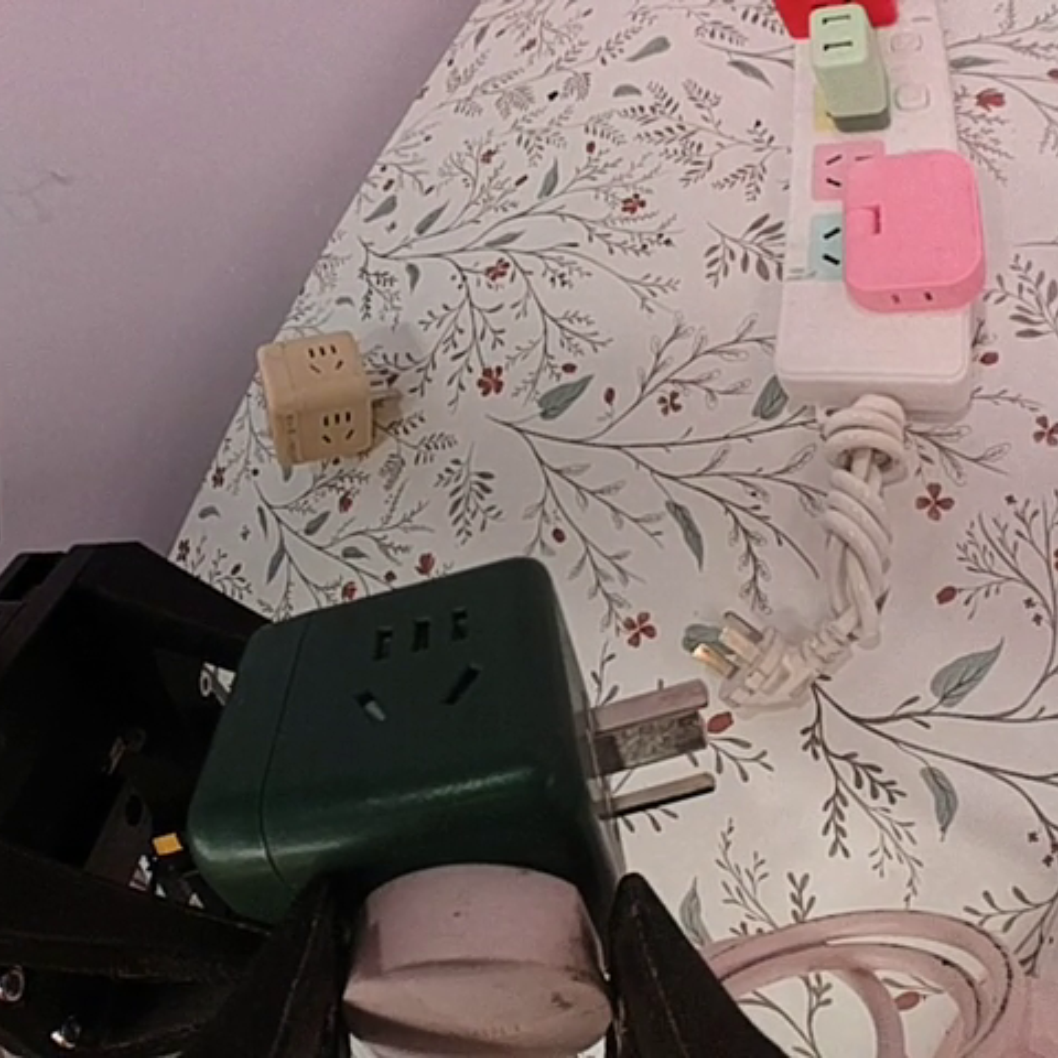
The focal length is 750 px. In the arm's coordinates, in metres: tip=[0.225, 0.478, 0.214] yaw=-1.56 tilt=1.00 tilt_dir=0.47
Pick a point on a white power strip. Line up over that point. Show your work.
White power strip: pixel (843, 351)
Where the gripper would land: (474, 913)
Offset right in the picture: about 0.060 m
Offset up in the picture: about 0.171 m
Picture right, in the arm's axes = (cos(yaw), sin(yaw)) = (cos(-1.56), sin(-1.56)) = (0.011, -1.000)
Picture up, in the arm's axes = (-sin(yaw), cos(yaw)) = (1.000, 0.011)
Move = offset right * picture right + offset up * picture up = 0.060 * (0.011, -1.000) + 0.171 * (1.000, 0.011) = (0.172, -0.058) m
New position = tip + move = (0.225, 0.478) + (0.172, -0.058) = (0.397, 0.420) m
Distance to move = sqrt(0.172^2 + (-0.058)^2) = 0.182 m
Lined up to begin with (within 0.02 m)? 0.182 >= 0.02, so no
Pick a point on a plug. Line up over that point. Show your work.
Plug: pixel (847, 60)
Where the gripper would land: (474, 913)
Offset right in the picture: about 0.110 m
Offset up in the picture: about 0.272 m
Picture right, in the arm's axes = (cos(yaw), sin(yaw)) = (cos(-1.56), sin(-1.56)) = (0.011, -1.000)
Picture up, in the arm's axes = (-sin(yaw), cos(yaw)) = (1.000, 0.011)
Move = offset right * picture right + offset up * picture up = 0.110 * (0.011, -1.000) + 0.272 * (1.000, 0.011) = (0.273, -0.107) m
New position = tip + move = (0.225, 0.478) + (0.273, -0.107) = (0.498, 0.371) m
Distance to move = sqrt(0.273^2 + (-0.107)^2) = 0.293 m
Lined up to begin with (within 0.02 m)? 0.293 >= 0.02, so no
